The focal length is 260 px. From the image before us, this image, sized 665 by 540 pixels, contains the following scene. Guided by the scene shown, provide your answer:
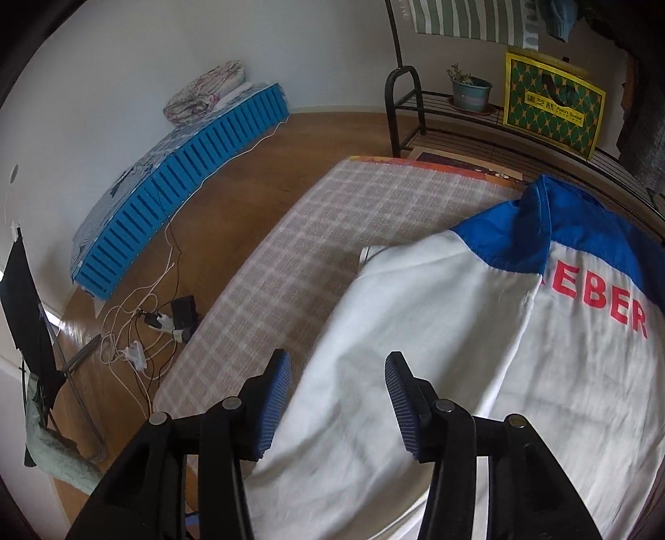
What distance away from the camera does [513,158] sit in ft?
2.578

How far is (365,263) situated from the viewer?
1.021 ft

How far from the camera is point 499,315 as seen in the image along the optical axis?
234mm

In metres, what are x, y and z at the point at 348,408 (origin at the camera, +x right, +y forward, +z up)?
(0.014, 0.242, -0.122)

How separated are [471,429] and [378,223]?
1.156 feet

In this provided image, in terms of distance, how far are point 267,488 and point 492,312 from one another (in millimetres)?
322

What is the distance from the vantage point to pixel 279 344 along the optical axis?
1.069ft

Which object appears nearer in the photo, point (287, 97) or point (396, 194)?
point (396, 194)

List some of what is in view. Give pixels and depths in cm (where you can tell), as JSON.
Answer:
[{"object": "potted plant", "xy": [470, 89], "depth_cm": 56.9}, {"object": "black metal rack", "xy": [390, 111], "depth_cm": 74.7}, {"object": "yellow-green bag", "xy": [549, 108]}, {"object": "wooden floor", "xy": [316, 137], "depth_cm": 125.0}, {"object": "white jacket", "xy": [437, 374], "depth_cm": 23.0}]

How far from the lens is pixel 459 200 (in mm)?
353

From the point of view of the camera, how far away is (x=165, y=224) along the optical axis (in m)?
1.204

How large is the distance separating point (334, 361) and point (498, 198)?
34.8 centimetres

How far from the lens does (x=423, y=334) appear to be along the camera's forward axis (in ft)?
0.847

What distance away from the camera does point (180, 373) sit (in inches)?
14.04

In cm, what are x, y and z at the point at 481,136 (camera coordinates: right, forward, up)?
(68.9, 90.2, 72.2)

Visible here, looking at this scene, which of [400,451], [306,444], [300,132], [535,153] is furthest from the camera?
[300,132]

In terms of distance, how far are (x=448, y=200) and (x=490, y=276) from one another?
6.22 inches

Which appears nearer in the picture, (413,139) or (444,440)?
(444,440)
